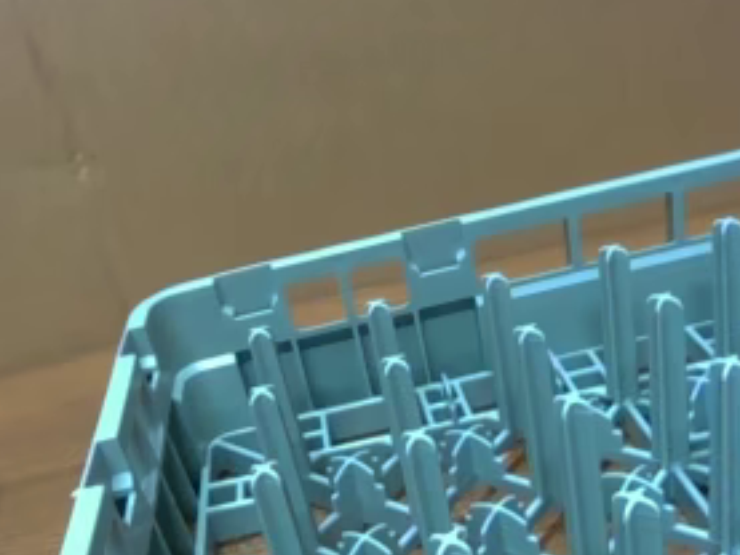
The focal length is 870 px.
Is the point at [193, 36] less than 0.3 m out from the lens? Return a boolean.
False
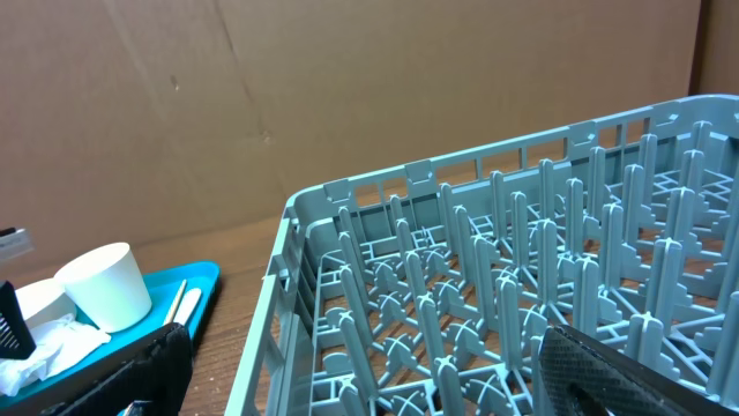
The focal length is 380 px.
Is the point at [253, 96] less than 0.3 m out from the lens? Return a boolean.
False
